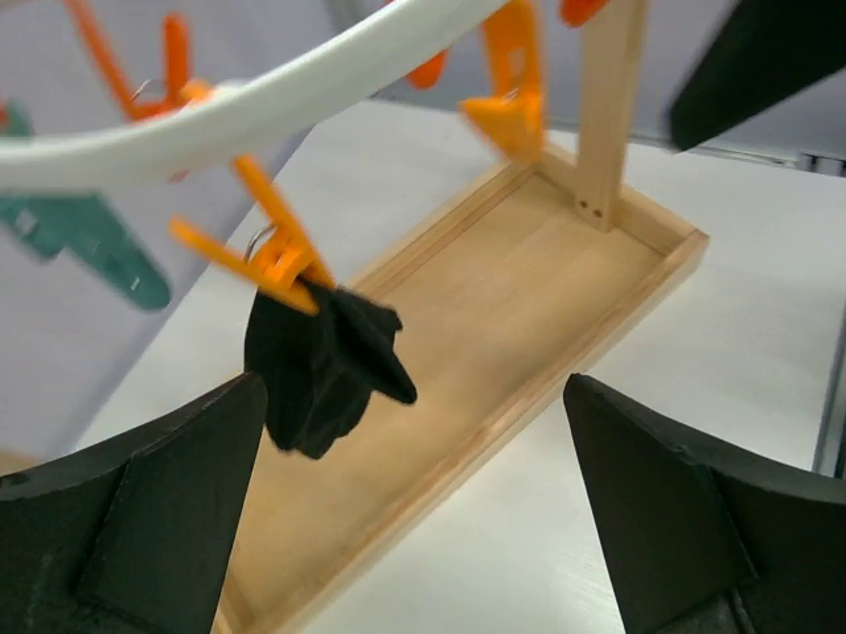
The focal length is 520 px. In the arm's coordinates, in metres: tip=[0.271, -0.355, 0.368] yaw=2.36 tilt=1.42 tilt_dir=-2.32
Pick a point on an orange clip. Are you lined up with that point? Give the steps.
Orange clip: pixel (509, 118)
Spot straight below the gripper: (514, 553)
Error right in the image ≈ 0.036 m
Error up in the image ≈ 0.071 m
Image right, in the arm's axes = (cos(yaw), sin(yaw)) = (cos(2.36), sin(2.36)) = (-0.710, 0.704)
Image up, in the arm's axes = (-sin(yaw), cos(yaw)) = (-0.704, -0.710)
Move = error right * image right + error up * image up = 0.036 * (-0.710, 0.704) + 0.071 * (-0.704, -0.710) = (-0.076, -0.025) m
Goal = tip + move = (0.271, -0.355) + (-0.076, -0.025) = (0.195, -0.380) m
Length of the move = sqrt((-0.076)^2 + (-0.025)^2) = 0.080 m
Lined up (within 0.02 m)? 0.080 >= 0.02, so no
